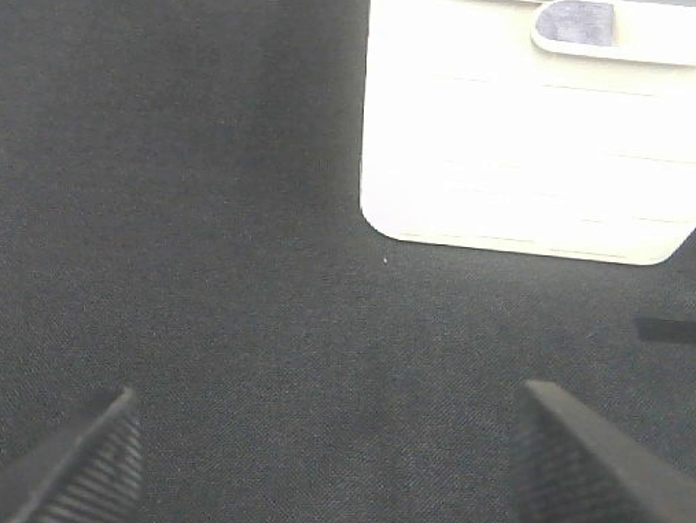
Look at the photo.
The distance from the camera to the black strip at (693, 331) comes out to 434 mm.
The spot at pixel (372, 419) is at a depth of 382 mm.
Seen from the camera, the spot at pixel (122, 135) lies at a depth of 515 mm.
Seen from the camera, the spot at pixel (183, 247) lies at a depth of 449 mm.
